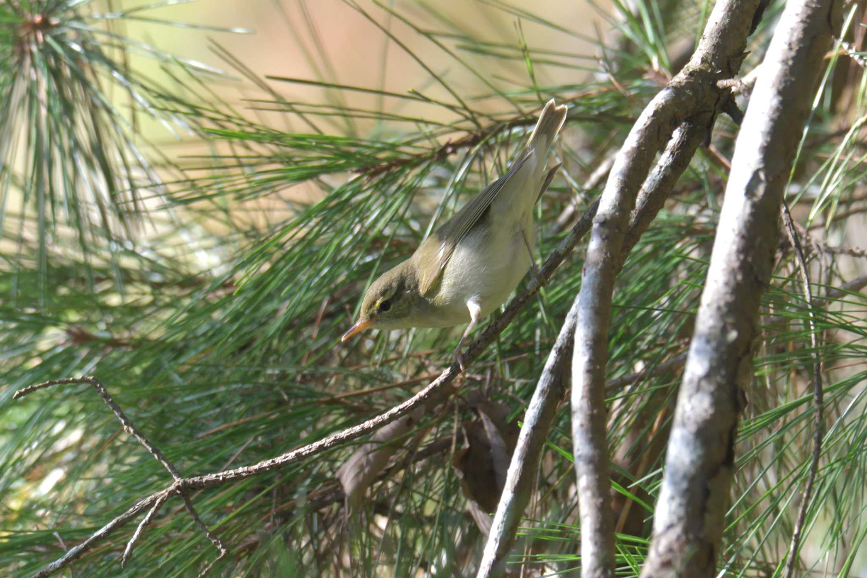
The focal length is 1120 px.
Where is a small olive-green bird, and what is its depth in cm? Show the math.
Position in the image: (468, 250)
Edge pixels: (346, 338), (564, 106)
Size in pixels = sqrt((564 - 346)**2 + (338 - 106)**2) = 318 px
Physical size ~ 12.2 cm
Depth = focal length * physical size / size in pixels = 1120 * 12.2 / 318 = 43.0 cm
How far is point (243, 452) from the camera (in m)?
0.404
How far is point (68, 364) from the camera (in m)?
0.483
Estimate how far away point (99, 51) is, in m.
0.481
